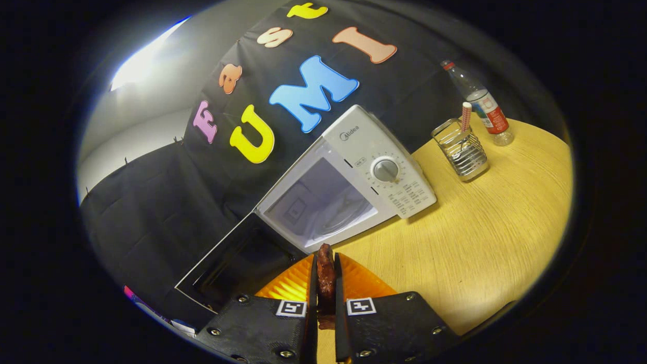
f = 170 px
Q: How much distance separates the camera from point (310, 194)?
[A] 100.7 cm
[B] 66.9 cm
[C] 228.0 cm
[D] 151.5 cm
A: B
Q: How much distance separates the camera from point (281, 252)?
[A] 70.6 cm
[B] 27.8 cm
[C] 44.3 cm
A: C
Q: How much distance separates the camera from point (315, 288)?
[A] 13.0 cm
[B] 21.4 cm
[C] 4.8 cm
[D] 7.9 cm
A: D
